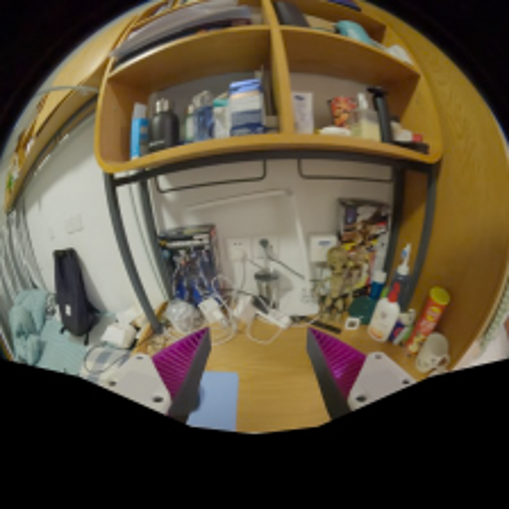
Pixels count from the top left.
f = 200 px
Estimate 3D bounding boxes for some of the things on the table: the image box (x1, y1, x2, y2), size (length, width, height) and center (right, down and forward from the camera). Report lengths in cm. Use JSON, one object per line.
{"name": "white bottle", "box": [368, 282, 400, 343], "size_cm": [8.7, 2.9, 18.7], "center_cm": [37.5, 18.2, 46.0]}
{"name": "white power strip", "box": [257, 309, 291, 329], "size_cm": [10.0, 3.7, 4.1], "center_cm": [7.0, 21.5, 62.0]}

